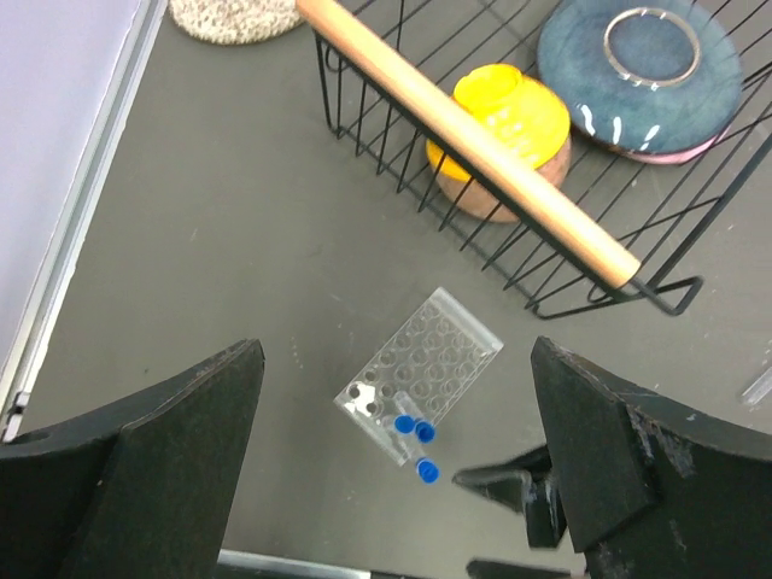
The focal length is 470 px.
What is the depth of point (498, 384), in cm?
42.9
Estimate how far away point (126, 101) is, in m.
0.454
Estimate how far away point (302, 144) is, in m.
0.463
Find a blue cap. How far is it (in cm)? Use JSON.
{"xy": [427, 469], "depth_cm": 32.5}
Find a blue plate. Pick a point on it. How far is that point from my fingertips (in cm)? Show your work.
Where the fingertips would meet: at (395, 351), depth ≈ 14.9 cm
Blue plate: at (647, 79), depth ≈ 44.8 cm
Ahead = object depth - fingertip depth = 44.8 - 14.9 = 29.9 cm
Right of the fingertips ≈ 24.4 cm
Down from the fingertips ≈ -22.2 cm
Straight-line distance = √(ahead² + right² + down²) = √(29.9² + 24.4² + (-22.2)²) = 44.5 cm
